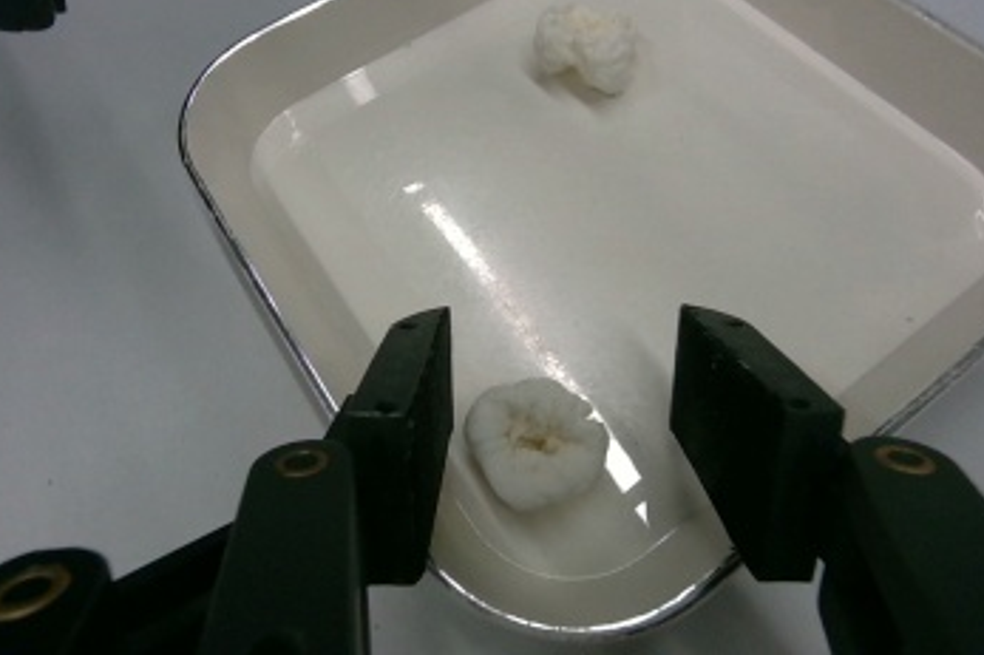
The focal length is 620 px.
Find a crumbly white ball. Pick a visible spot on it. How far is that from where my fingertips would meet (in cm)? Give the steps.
Where the fingertips would meet: pixel (560, 350), depth ≈ 11.2 cm
Crumbly white ball: pixel (585, 46), depth ≈ 14.2 cm
Ahead = object depth - fingertip depth = 14.2 - 11.2 = 3.0 cm
Right of the fingertips ≈ 0.8 cm
Down from the fingertips ≈ -6.8 cm
Total distance = √(ahead² + right² + down²) = √(3.0² + 0.8² + (-6.8)²) = 7.5 cm
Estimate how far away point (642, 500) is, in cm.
10.8
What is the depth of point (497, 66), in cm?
15.9
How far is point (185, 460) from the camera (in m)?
0.12
